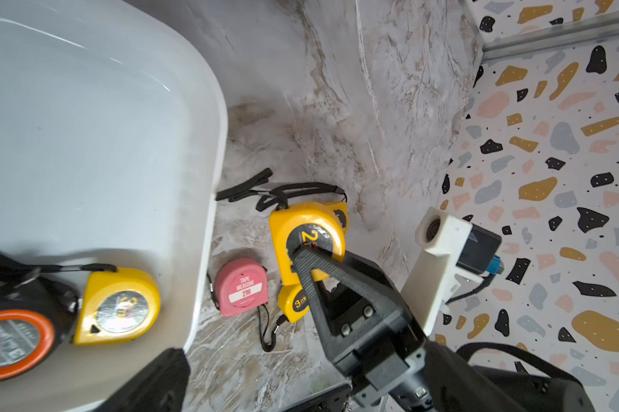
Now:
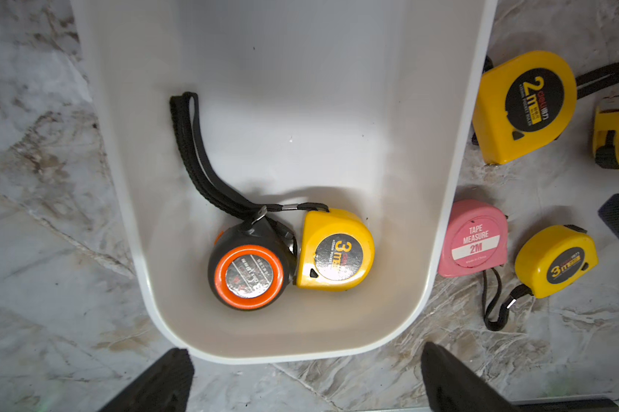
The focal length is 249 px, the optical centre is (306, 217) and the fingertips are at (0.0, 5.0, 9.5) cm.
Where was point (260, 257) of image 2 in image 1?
[22, 321]
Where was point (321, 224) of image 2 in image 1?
[105, 283]
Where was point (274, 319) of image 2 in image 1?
[39, 382]
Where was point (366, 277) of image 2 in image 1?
[152, 326]
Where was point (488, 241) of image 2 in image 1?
[255, 287]
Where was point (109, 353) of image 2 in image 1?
out of view
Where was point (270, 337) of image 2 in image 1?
[29, 404]
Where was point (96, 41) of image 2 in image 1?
out of view
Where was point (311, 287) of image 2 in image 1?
[91, 343]
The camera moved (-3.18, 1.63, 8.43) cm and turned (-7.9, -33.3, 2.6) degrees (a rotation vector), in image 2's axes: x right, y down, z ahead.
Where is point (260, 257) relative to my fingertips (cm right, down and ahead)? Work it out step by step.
Match in image 1: (22, 321)
Lens distortion: small
Without the rotation = (22, 321) rotated by (7.9, 33.3, -2.6) degrees = (244, 263)
Shift in x = 244 − 260 = -16 px
Pixels from centre = 244 − 306 = -62 px
Depth = (focal length × move right − pixels from centre × move ahead) / shift = (249 × (-3.18) − (-62) × 8.43) / (-16) = (-791.82 − (-522.66)) / (-16) = -269.16 / (-16) = 16.8 cm
Right of the camera ≈ -3.1 cm
Down from the camera ≈ 2.5 cm
Offset = (right, down, depth) − fingertips = (-3.1, 2.5, 16.8) − (0.0, 5.0, 9.5) = (-3.1, -2.5, 7.3) cm
Between the fingers? no
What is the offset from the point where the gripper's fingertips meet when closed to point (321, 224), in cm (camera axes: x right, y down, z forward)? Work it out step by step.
Match in image 1: (105, 283)
Lens distortion: small
Without the rotation = (105, 283) rotated by (7.9, 33.3, -2.6) degrees = (285, 240)
Shift in x = 285 − 321 = -36 px
Pixels from centre = 285 − 306 = -21 px
Depth = (focal length × move right − pixels from centre × move ahead) / shift = (249 × (-3.18) − (-21) × 8.43) / (-36) = (-791.82 − (-177.03)) / (-36) = -614.79 / (-36) = 17.1 cm
Right of the camera = (x − centre x) × depth / focal length = (321 − 306) × 17.1 / 249 = 1.0 cm
Down from the camera = (y − centre y) × depth / focal length = (224 − 217) × 17.1 / 249 = 0.5 cm
Offset = (right, down, depth) − fingertips = (1.0, 0.5, 17.1) − (0.0, 5.0, 9.5) = (1.0, -4.5, 7.6) cm
Between the fingers? no
